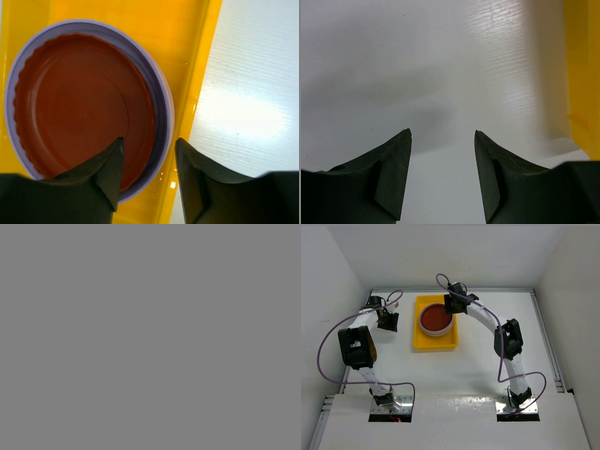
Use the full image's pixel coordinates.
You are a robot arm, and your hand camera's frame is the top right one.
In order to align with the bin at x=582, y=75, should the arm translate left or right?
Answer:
right
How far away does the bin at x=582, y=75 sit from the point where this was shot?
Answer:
about 15.9 centimetres
